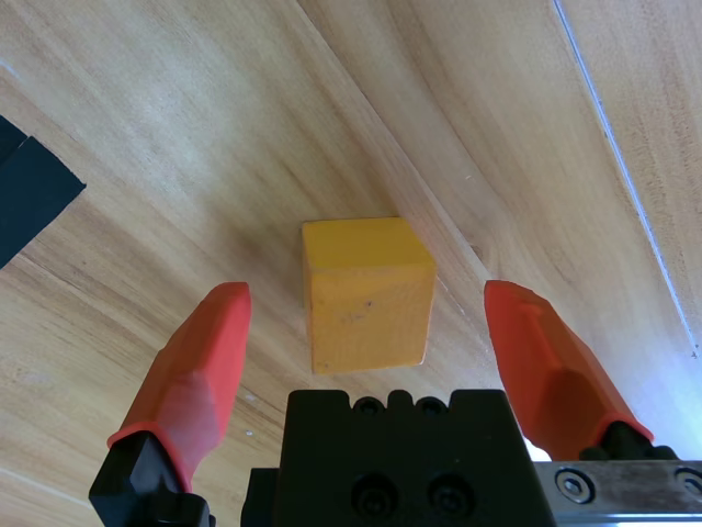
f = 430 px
How far does pixel [124, 124] sit from the yellow cube at [364, 295]? Use millimeters. No need to be exact. Format: JSON

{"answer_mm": 91}

At what distance from the camera does pixel [365, 385] appear? Use millimeters. No need to be exact. Format: JSON

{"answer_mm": 203}

Which of pixel [26, 481] and pixel [166, 193] is at the greater distance from the camera? Format: JSON

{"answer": "pixel [26, 481]"}

